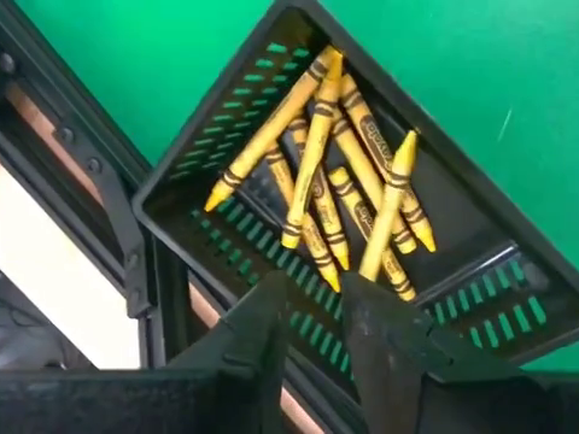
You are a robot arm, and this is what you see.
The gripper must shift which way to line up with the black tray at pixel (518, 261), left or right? right
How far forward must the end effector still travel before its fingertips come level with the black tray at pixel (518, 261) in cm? 5.5 centimetres
